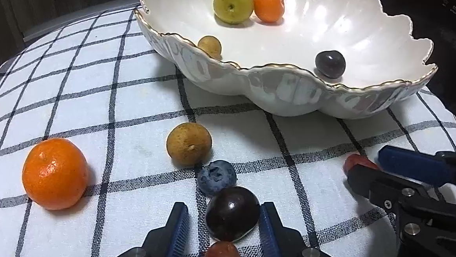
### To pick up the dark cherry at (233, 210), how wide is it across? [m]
0.028 meters

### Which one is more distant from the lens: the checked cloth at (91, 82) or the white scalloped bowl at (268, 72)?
the checked cloth

